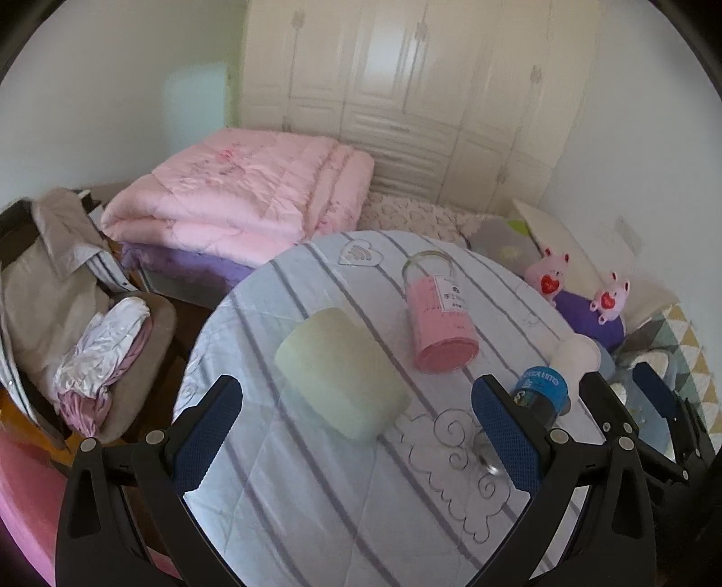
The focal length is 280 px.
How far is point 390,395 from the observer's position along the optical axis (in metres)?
0.196

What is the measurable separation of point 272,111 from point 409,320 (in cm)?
194.8

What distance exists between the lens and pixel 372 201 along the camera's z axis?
4.680ft

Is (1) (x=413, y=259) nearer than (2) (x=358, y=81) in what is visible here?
Yes

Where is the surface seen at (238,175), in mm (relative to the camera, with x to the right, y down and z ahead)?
(-420, -441, 876)

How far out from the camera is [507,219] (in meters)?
1.234

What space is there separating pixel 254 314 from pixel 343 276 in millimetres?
125

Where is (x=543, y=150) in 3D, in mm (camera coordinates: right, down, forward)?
(1309, -1024, 1405)

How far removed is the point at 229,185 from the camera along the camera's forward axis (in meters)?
0.799

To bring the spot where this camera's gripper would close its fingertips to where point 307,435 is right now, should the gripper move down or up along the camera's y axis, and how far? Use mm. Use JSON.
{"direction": "down", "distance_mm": 84}

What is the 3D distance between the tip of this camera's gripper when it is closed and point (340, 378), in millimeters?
73

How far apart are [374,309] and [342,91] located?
1.761 meters

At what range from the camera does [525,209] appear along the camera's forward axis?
1384mm

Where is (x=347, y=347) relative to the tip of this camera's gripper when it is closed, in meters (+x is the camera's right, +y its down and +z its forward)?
(-0.006, 0.003, 0.079)

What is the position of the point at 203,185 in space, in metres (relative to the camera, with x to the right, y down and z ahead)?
(-0.503, -0.372, 0.773)

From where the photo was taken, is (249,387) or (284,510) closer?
(284,510)

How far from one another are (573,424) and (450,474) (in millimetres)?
192

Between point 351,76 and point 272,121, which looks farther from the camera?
point 272,121

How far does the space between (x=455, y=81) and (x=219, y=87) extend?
2.536 metres

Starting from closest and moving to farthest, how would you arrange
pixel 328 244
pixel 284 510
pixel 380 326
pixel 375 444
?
pixel 284 510 < pixel 375 444 < pixel 380 326 < pixel 328 244

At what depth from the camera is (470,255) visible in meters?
0.448

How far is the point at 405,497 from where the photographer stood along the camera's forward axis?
0.187 m

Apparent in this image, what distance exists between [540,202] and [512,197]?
0.791ft

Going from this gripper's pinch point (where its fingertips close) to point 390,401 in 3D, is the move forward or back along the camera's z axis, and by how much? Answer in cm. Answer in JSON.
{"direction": "forward", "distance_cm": 6.3}

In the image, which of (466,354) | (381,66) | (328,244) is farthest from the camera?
(381,66)

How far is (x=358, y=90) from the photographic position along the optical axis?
143.4cm

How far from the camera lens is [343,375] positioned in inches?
7.83
